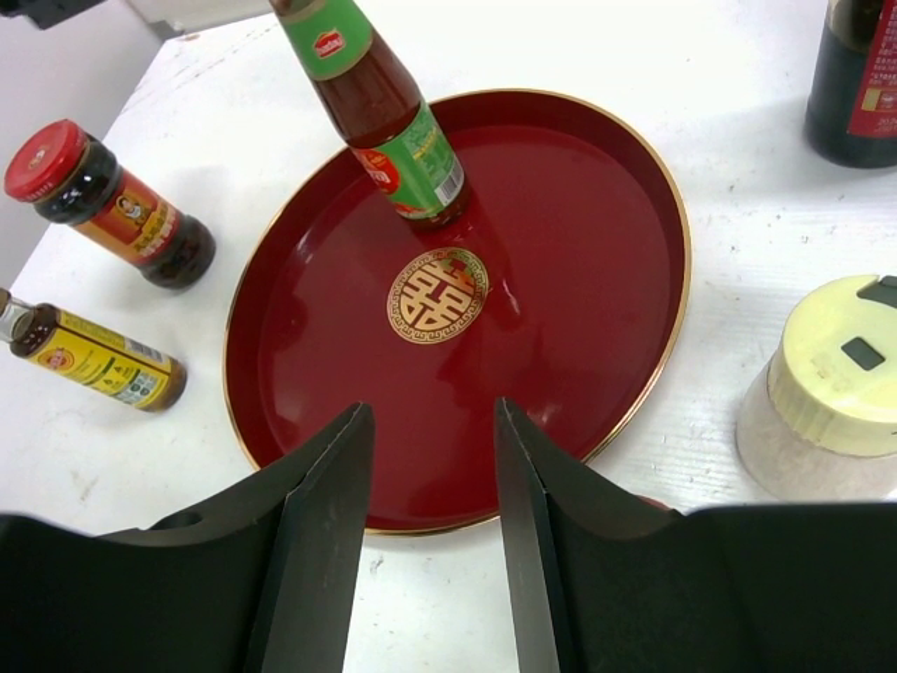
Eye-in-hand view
How close are the fingertips to the round red tray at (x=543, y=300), distance-wise (centimeters)? Number only.
=> 18.5
Is it a move to the right to line the TCP up with the small yellow-labelled bottle?
=> No
What's the spacing between the jaw tips and the gold emblem (centimeters)? Number only.
=> 20.8
What is the depth gap between the gripper fingertips and the small yellow-labelled bottle, along the approach direction only (centimeters)? Number only.
=> 14.1
